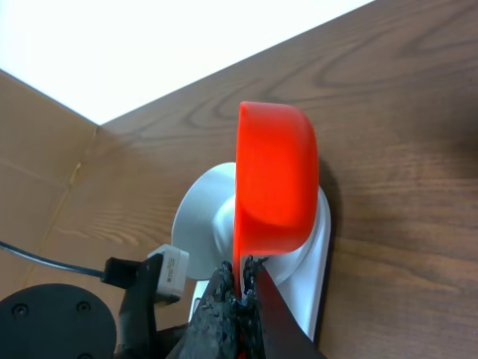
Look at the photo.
The red scoop near (276, 179), length end to end? In cm, please.
4.7
